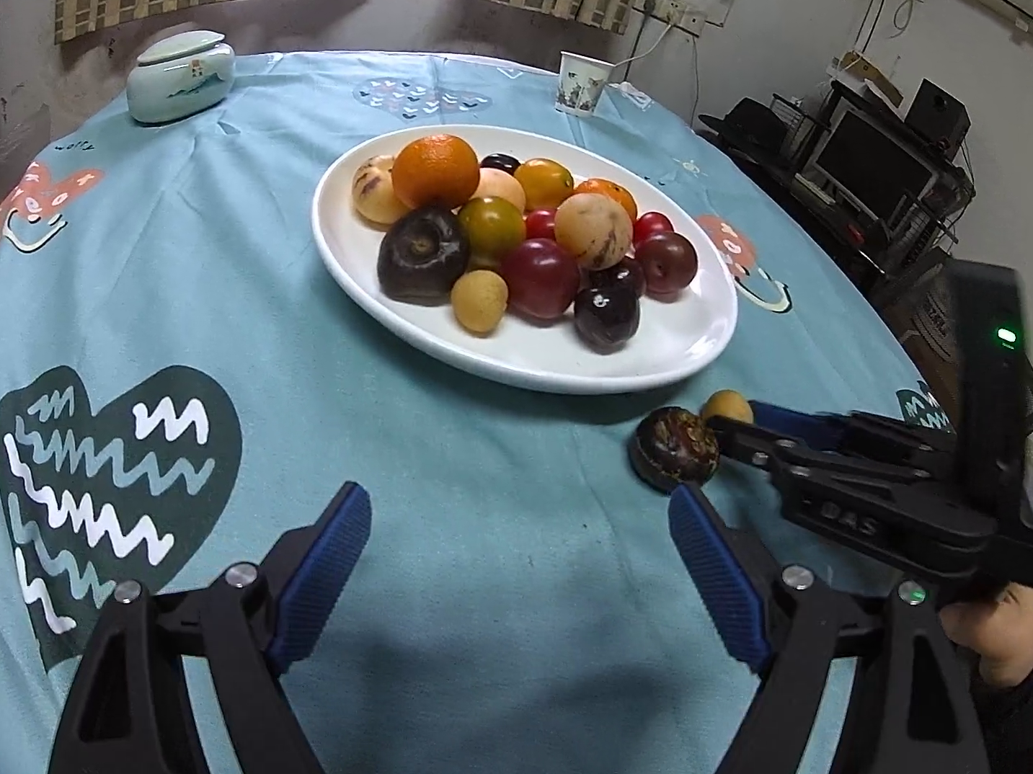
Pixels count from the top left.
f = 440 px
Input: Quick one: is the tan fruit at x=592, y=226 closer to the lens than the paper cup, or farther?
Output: closer
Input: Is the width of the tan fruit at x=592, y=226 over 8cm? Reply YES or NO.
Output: NO
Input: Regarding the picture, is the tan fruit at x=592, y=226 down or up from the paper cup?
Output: down
